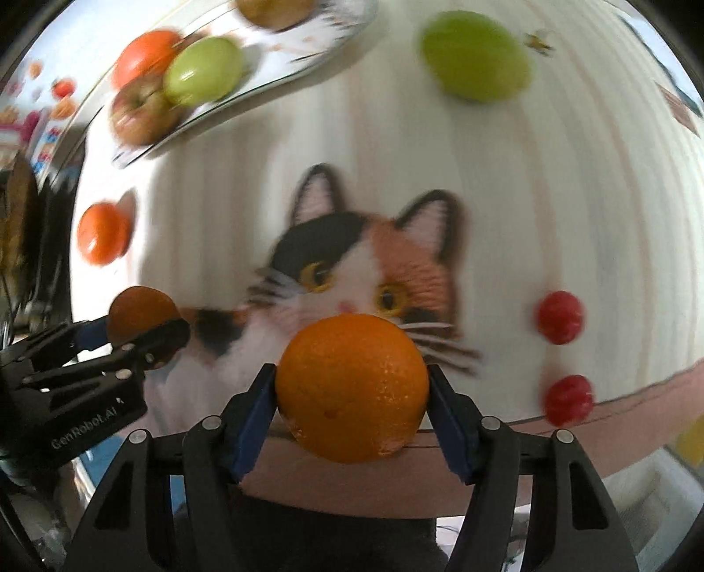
Is the brighter orange at column 352, row 387 more distant from the camera than 16cm?
Answer:
Nope.
How much distance separates the camera from the printed calico cat at column 365, row 269, in centimetres?
Answer:
The depth is 14.3cm.
I'd like the distance from the camera to point column 238, row 169. [centimetres]
Answer:
Somewhere near 15.9cm.
